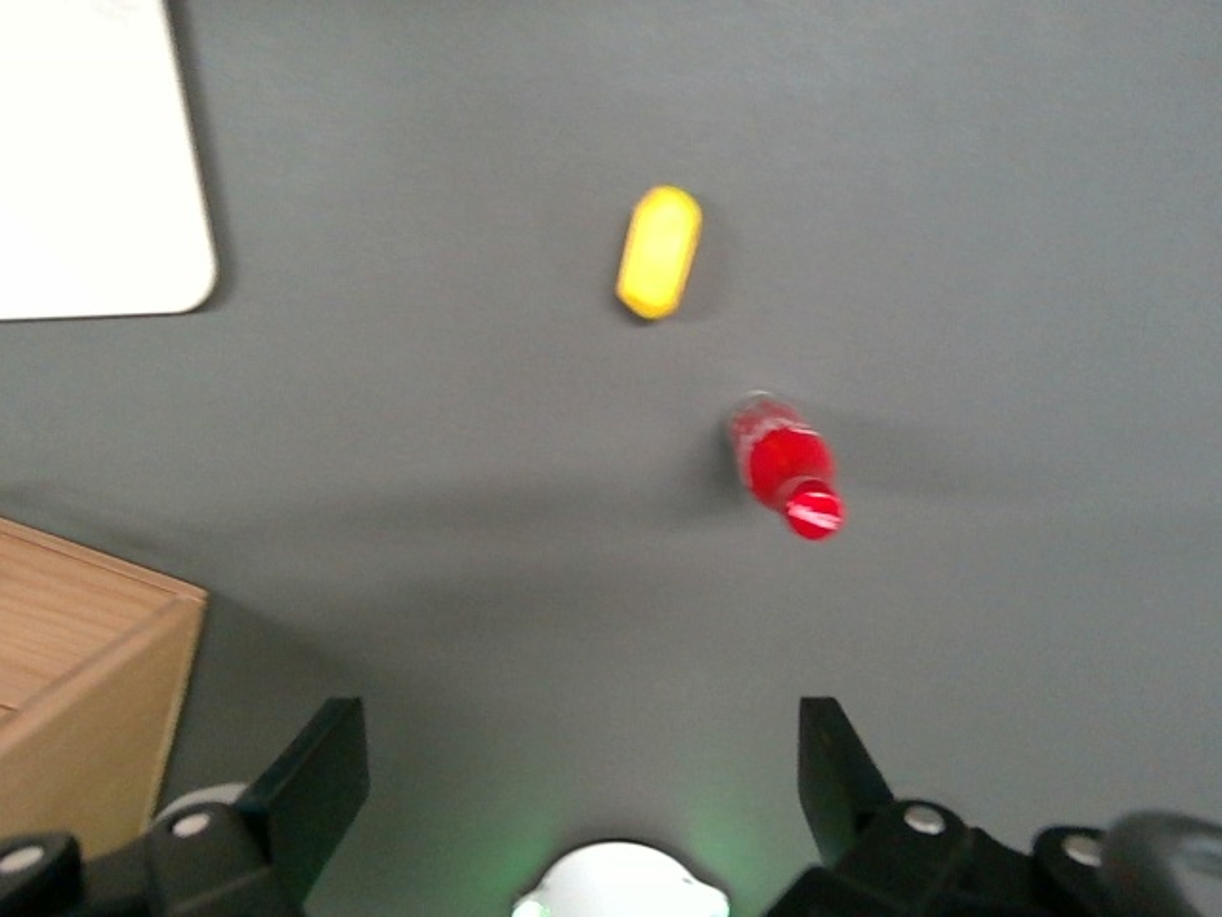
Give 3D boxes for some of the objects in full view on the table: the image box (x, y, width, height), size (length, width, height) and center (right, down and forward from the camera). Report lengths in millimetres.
1. red bottle: [729, 394, 115, 147]; [43, 38, 185]; [99, -8, 441] mm

